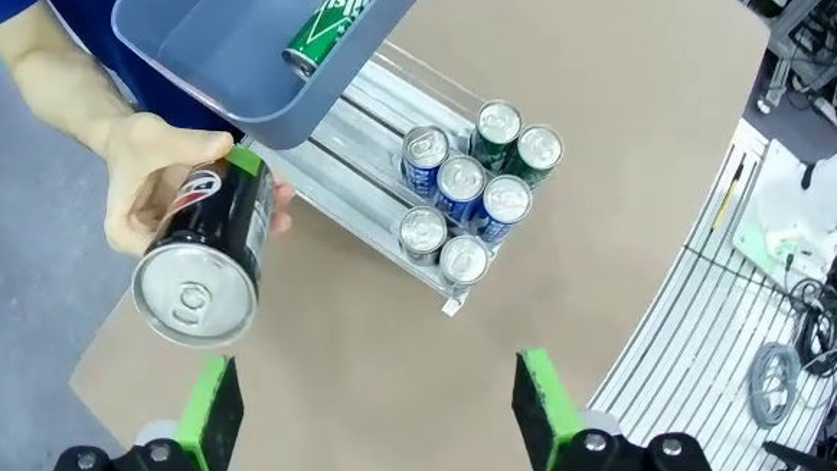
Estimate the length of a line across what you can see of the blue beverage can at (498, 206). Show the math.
Real size ≈ 4.7 cm
Opposite edges: (484, 192), (516, 224)
Size in pixels = √((516 - 484)² + (224 - 192)²) = 45 px
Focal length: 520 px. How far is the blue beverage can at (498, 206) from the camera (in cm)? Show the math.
Depth = focal length × real size / size in pixels = 520 × 4.7 / 45 = 54.3 cm
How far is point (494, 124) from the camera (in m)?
0.557
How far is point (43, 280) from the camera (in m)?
1.611
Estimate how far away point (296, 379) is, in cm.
64.3
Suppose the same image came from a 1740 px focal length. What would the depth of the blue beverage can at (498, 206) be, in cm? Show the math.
Depth = focal length × real size / size in pixels = 1740 × 4.7 / 45 = 181.7 cm
